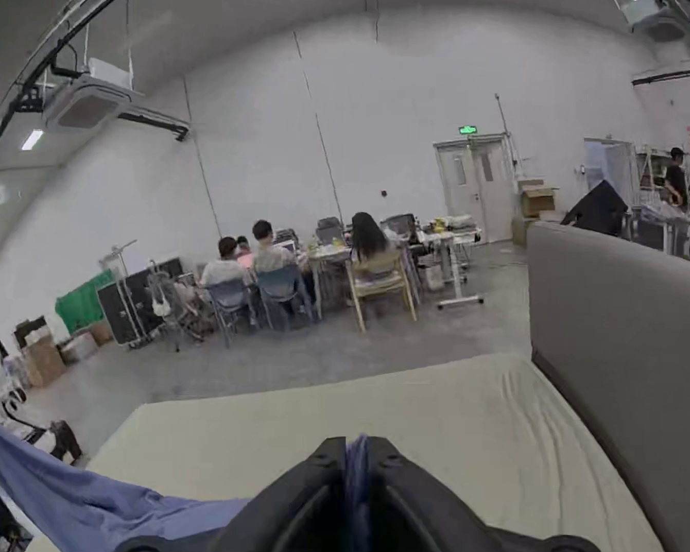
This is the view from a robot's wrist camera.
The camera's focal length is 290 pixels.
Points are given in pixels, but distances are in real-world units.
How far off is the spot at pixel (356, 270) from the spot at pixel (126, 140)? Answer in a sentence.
Between the spot at pixel (126, 140) and the spot at pixel (356, 270), the distance is 7.09 metres.
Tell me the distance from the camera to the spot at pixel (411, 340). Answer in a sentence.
In camera coordinates, the spot at pixel (411, 340) has a depth of 2.46 metres.
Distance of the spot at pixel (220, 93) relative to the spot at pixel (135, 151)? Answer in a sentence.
The vector from the spot at pixel (135, 151) to the spot at pixel (220, 93) has a length of 2.54 metres.
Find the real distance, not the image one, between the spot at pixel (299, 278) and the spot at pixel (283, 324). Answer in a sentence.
Taking depth into account, the spot at pixel (299, 278) and the spot at pixel (283, 324) are 0.87 metres apart.
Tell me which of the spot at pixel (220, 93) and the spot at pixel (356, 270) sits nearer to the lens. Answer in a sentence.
Measured from the camera, the closer of the spot at pixel (220, 93) and the spot at pixel (356, 270) is the spot at pixel (356, 270).
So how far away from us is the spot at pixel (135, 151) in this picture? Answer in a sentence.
By my estimate, the spot at pixel (135, 151) is 5.67 metres from the camera.
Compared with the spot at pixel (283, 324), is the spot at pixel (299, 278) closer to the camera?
yes
